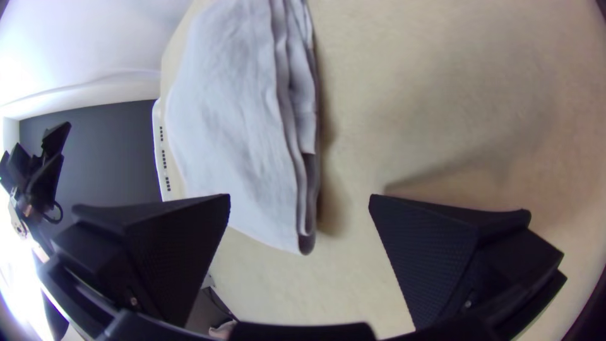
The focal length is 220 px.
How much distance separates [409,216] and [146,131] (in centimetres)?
176.8

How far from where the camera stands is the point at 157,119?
0.95 m

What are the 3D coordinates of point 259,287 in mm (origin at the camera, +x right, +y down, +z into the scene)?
(-64, 207, 261)

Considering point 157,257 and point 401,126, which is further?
point 401,126

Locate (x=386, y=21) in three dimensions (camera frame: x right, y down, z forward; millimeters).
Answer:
(45, -67, 98)

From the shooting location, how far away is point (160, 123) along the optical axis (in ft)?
3.16

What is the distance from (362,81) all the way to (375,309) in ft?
0.54

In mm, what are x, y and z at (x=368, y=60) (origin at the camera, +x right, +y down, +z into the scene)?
(36, -47, 111)

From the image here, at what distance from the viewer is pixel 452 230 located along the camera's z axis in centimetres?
4.7

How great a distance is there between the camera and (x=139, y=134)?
1.29m

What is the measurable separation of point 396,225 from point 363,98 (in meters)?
0.07

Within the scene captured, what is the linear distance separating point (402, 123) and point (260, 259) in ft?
0.74

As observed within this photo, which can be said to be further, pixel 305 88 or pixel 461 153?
pixel 305 88

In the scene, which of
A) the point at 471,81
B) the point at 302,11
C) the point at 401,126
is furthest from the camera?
the point at 302,11

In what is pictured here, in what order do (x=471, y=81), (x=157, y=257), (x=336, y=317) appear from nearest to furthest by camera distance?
1. (x=157, y=257)
2. (x=471, y=81)
3. (x=336, y=317)

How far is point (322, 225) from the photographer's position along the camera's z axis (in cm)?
15.3

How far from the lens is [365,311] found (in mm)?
132

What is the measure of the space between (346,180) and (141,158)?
1.71 metres

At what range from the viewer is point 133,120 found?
4.100 ft

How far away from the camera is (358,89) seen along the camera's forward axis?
0.12 meters

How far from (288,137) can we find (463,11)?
4.94 inches

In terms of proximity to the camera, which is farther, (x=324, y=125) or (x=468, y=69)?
(x=324, y=125)

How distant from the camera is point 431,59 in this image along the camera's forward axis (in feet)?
0.28
